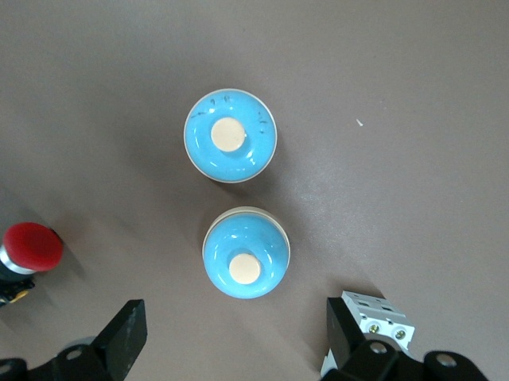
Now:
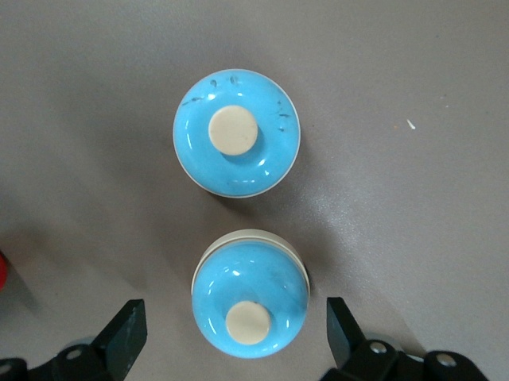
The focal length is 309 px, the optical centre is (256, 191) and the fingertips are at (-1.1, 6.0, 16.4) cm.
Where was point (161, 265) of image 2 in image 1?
[178, 237]
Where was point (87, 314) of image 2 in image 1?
[123, 277]
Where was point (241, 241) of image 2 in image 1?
[237, 214]
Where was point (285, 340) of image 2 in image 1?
[272, 283]
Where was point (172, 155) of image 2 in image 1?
[183, 153]
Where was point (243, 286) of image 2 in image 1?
[240, 244]
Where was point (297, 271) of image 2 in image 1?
[279, 233]
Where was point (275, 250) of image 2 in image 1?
[262, 219]
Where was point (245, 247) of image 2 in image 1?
[240, 218]
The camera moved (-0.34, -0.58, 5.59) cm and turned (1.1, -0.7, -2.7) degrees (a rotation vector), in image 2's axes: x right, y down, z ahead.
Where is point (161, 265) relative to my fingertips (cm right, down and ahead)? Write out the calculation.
In image 1: (178, 237)
Lens distortion: small
With the camera's turn undone = (178, 237) rotated by (-1.1, 0.7, 2.7) degrees = (180, 239)
Shift in y = 239 - 265 = -26 px
Pixels from centre = 239 - 191 = 48 px
Depth = (focal length · move down - pixels from centre · move ahead) / shift = (309 · (-0.58) - 48 · 5.59) / (-26) = (-179.22 - 268.32) / (-26) = -447.54 / (-26) = 17.2 cm
Right of the camera = (x - centre x) · depth / focal length = (161 - 256) · 17.2 / 309 = -5.3 cm
Down from the camera = (y - centre y) · depth / focal length = (265 - 191) · 17.2 / 309 = 4.1 cm
From the fingertips = (right, down, depth) - fingertips = (-5.3, 4.1, 17.2) - (-1.1, 6.0, 16.4) = (-4.2, -1.9, 0.8) cm
Would closing now pinch that exact spot? maybe
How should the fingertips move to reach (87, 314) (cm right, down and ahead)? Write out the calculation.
In image 1: (123, 277)
Lens distortion: small
With the camera's turn undone = (123, 277) rotated by (-1.1, 0.7, 2.7) degrees = (123, 277)
Shift in y = 277 - 314 = -37 px
Pixels from centre = 277 - 191 = 86 px
Depth = (focal length · move down - pixels from centre · move ahead) / shift = (309 · (-0.58) - 86 · 5.59) / (-37) = (-179.22 - 480.74) / (-37) = -659.96 / (-37) = 17.8 cm
Right of the camera = (x - centre x) · depth / focal length = (87 - 256) · 17.8 / 309 = -9.7 cm
Down from the camera = (y - centre y) · depth / focal length = (314 - 191) · 17.8 / 309 = 7.1 cm
From the fingertips = (right, down, depth) - fingertips = (-9.7, 7.1, 17.8) - (-1.1, 6.0, 16.4) = (-8.6, 1.1, 1.4) cm
Would closing now pinch that exact spot? no
